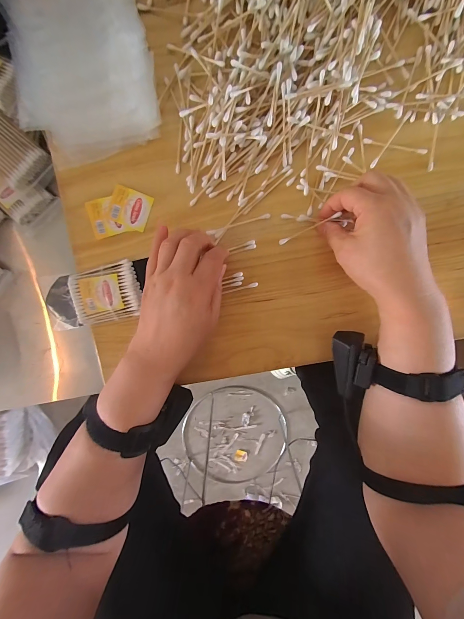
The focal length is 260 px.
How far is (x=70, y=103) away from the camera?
25.6 centimetres

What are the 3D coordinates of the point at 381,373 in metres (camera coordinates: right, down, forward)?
(0.150, 0.064, 0.257)

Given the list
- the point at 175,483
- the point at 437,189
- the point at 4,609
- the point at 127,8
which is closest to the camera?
the point at 4,609

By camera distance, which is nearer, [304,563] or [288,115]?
[288,115]

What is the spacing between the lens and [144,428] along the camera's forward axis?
0.262 meters

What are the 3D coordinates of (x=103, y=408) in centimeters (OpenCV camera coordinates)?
(-12.1, 9.3, 24.8)

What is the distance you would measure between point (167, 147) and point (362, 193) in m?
0.208

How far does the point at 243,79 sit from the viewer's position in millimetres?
248

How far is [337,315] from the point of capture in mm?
308

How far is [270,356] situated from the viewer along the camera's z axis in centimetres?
31.1

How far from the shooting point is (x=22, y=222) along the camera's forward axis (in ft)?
1.096

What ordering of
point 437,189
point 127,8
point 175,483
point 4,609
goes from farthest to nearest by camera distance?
point 175,483
point 437,189
point 127,8
point 4,609

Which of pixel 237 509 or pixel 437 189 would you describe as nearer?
pixel 437 189

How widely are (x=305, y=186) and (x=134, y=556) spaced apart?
1.632 feet

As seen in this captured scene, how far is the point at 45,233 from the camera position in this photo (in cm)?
35.1

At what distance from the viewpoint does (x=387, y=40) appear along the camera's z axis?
261 mm

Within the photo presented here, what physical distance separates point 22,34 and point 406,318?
17.79 inches

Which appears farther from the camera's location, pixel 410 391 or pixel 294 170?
pixel 294 170

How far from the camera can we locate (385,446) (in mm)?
257

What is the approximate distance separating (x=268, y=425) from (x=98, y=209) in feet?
2.650

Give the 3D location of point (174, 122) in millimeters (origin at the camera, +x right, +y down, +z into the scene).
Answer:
(-62, -200, 275)

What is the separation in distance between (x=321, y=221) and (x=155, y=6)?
275 mm

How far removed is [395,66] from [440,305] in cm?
25.3
